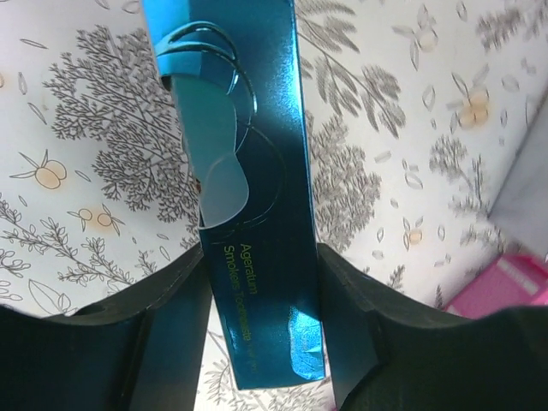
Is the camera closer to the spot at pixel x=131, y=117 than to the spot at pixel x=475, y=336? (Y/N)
N
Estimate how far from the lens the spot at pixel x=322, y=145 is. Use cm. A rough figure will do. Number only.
15
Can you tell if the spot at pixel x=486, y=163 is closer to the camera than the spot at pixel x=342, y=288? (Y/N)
N
